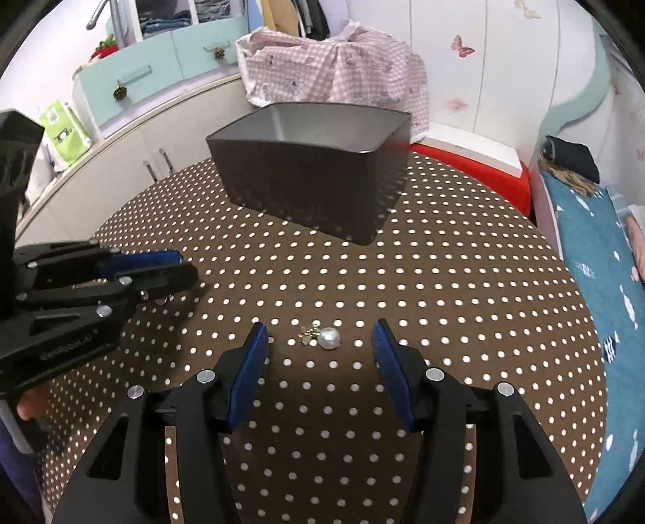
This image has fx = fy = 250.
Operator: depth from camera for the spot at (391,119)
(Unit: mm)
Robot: about 154 mm
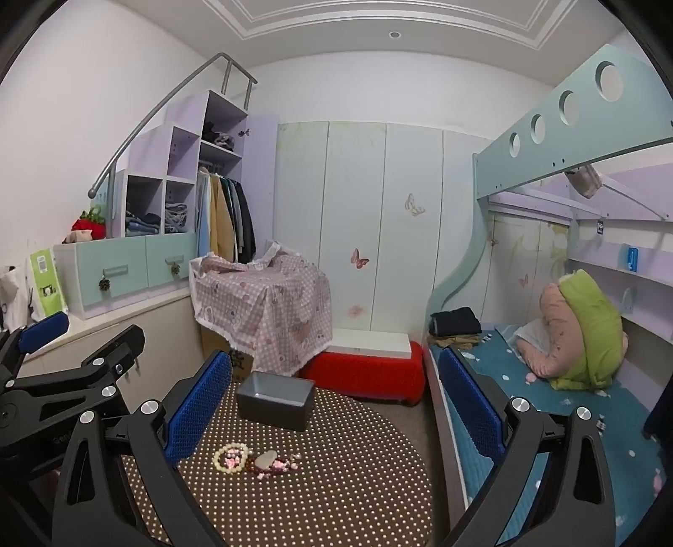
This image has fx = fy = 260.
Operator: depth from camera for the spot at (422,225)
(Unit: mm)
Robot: about 1655 mm
